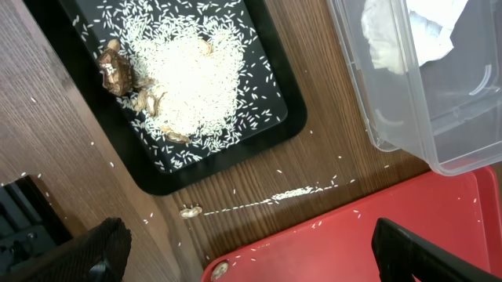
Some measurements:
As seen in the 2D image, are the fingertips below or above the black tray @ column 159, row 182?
below
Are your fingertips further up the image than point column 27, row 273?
yes
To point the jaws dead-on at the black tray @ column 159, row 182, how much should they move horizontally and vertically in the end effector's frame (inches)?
4.0 in left, then 3.7 in down
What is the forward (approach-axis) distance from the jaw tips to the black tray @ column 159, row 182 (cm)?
16.3 cm
